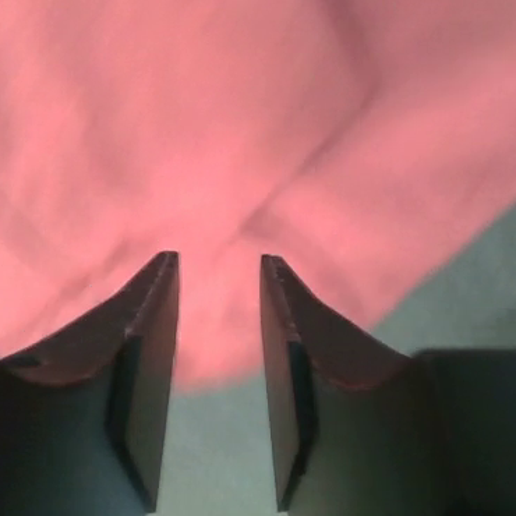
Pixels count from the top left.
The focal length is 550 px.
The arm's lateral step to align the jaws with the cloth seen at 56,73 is 6 cm left.
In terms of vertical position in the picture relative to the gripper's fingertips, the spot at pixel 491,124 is further up.
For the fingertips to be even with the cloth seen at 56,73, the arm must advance 8 cm.
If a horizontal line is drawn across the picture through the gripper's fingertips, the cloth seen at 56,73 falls above it.
